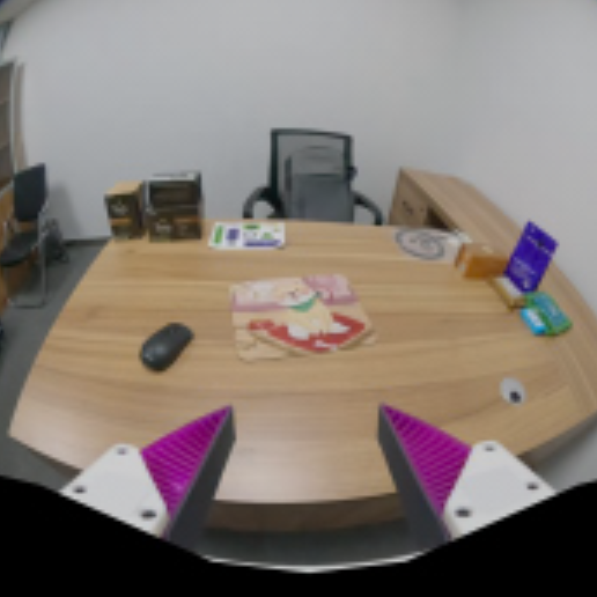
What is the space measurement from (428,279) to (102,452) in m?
0.782

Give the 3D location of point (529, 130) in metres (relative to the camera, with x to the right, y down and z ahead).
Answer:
(1.093, -0.808, 0.940)

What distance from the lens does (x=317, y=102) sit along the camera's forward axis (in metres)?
1.532

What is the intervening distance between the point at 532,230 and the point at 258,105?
1.576 meters

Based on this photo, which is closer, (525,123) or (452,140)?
(525,123)

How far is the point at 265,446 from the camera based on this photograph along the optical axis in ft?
1.280

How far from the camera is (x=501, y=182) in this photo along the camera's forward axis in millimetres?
1251

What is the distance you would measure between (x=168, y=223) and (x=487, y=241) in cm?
105.6

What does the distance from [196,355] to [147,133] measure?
174.6 cm

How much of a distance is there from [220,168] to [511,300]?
1.750 m

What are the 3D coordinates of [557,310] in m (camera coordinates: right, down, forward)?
(0.738, 0.036, 0.627)

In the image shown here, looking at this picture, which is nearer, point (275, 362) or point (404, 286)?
point (275, 362)

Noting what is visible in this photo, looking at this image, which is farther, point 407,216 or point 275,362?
point 407,216

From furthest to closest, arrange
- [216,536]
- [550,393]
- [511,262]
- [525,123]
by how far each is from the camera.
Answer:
1. [525,123]
2. [216,536]
3. [511,262]
4. [550,393]

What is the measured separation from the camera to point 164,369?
0.463 metres

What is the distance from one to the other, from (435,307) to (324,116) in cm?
147.4

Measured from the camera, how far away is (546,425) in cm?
40.3

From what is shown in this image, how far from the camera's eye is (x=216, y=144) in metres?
1.659

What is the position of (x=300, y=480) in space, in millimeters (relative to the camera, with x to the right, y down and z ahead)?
(0, 244, 354)

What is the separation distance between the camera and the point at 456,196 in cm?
128.1

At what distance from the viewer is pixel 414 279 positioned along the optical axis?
71.3 centimetres

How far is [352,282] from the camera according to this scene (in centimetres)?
68.1

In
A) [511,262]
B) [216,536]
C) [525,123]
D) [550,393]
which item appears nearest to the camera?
[550,393]
